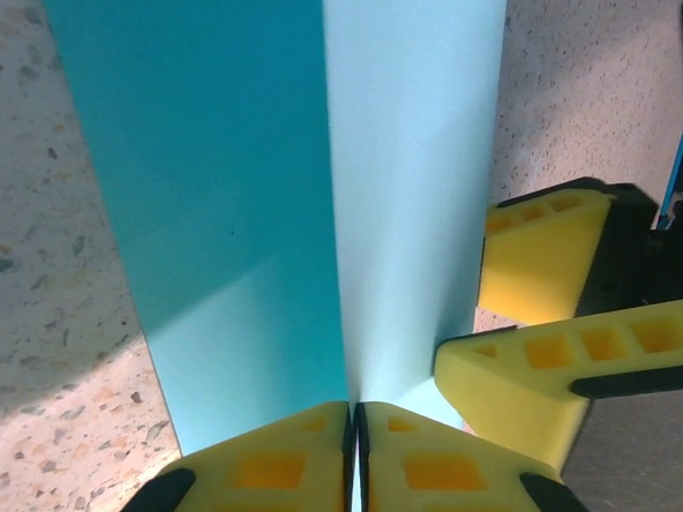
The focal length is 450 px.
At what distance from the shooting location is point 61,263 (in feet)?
0.275

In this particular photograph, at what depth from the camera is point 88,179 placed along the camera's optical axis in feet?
0.271

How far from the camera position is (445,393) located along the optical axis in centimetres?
12.1

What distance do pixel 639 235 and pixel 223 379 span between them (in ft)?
0.465

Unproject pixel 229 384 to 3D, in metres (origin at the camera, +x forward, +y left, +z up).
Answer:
(0.100, 0.025, -0.029)

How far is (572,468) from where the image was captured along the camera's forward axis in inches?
3.85

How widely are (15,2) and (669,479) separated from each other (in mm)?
152

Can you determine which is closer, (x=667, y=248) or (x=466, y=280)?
(x=466, y=280)

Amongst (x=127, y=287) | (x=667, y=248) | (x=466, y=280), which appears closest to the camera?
(x=127, y=287)

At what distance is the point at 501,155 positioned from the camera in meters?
0.193

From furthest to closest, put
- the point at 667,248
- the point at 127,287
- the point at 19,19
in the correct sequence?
the point at 667,248, the point at 127,287, the point at 19,19

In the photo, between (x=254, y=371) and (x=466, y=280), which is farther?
(x=466, y=280)

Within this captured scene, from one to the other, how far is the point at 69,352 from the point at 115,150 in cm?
4.2

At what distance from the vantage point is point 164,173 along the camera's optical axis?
0.078 metres

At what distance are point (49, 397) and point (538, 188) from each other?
22.6cm

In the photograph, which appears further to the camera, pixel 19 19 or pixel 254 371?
pixel 254 371

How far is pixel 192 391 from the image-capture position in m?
0.105

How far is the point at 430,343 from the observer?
0.116 meters

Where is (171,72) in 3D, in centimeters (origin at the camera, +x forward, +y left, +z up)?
(6.9, 2.6, 2.8)

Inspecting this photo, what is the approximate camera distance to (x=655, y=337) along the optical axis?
0.317 ft

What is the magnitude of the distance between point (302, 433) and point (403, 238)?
1.61 inches

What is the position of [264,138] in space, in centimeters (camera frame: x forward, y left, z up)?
(6.9, 1.2, 1.8)

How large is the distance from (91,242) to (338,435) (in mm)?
59
